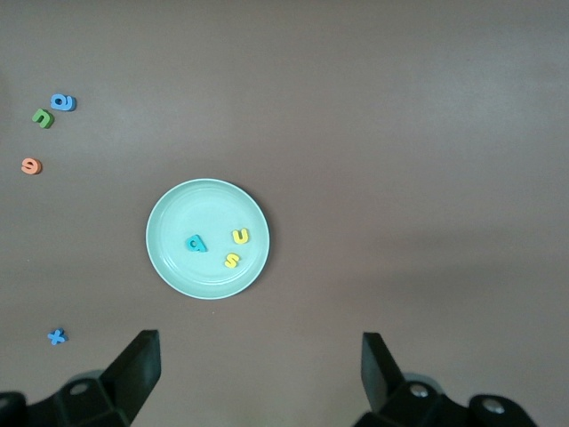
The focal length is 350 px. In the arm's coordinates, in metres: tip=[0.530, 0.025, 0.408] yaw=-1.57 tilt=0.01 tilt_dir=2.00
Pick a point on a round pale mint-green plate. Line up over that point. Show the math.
Round pale mint-green plate: pixel (206, 208)
Going straight down, the gripper lands at: (280, 221)
Gap right in the image ~ -0.121 m
Gap up in the image ~ 0.023 m
Image right, in the arm's axes = (cos(yaw), sin(yaw)) = (cos(-1.57), sin(-1.57)) = (0.001, -1.000)
Image up, in the arm's axes = (-sin(yaw), cos(yaw)) = (1.000, 0.001)
Move = gap right * image right + gap up * image up = -0.121 * (0.001, -1.000) + 0.023 * (1.000, 0.001) = (0.023, 0.121) m
Goal = tip + move = (0.530, 0.025) + (0.023, 0.121) = (0.553, 0.146) m
Length of the move = sqrt(0.023**2 + 0.121**2) = 0.123 m
Lined up before the move (within 0.02 m)? 0.123 >= 0.02, so no
